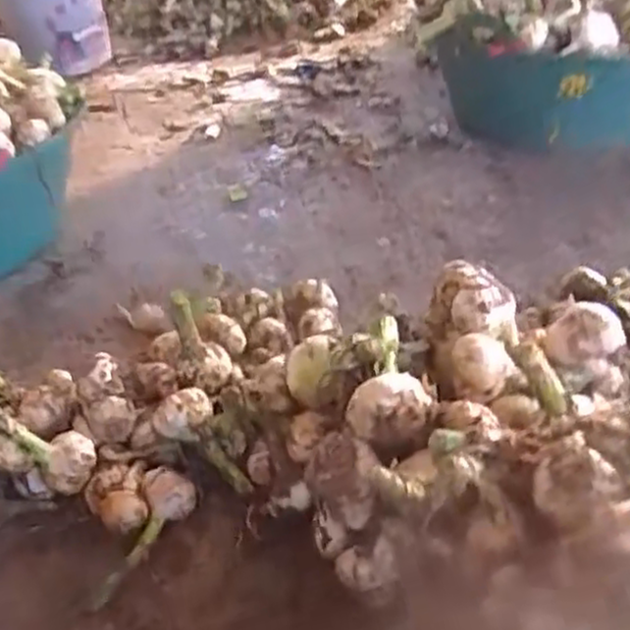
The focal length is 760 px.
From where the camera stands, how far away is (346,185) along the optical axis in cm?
129.6

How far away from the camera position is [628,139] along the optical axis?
1240 millimetres

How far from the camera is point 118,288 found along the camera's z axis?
1102mm

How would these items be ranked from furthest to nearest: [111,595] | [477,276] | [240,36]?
1. [240,36]
2. [477,276]
3. [111,595]

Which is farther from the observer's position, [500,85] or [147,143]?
[147,143]

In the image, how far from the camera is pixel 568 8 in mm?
1191

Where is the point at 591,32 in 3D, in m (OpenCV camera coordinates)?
(0.386, -0.377, 1.193)

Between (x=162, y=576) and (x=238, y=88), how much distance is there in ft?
3.986

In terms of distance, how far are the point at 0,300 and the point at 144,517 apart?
519 millimetres

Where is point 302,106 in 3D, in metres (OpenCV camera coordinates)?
(-0.026, -0.380, 1.590)

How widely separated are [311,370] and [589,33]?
2.475 ft

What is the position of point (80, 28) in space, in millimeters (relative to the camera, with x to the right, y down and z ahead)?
(-482, -559, 1716)

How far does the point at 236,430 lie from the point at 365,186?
63.0cm

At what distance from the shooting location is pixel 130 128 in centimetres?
153.5

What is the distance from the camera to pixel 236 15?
6.491ft

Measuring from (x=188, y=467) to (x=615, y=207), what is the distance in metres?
0.789

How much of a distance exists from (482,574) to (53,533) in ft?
1.388

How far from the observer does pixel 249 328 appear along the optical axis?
89.7 centimetres

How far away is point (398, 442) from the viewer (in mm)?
565

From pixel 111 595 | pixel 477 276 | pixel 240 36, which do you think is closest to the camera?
pixel 111 595

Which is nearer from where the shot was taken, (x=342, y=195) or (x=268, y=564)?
(x=268, y=564)

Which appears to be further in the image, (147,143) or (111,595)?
(147,143)

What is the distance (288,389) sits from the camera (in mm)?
717
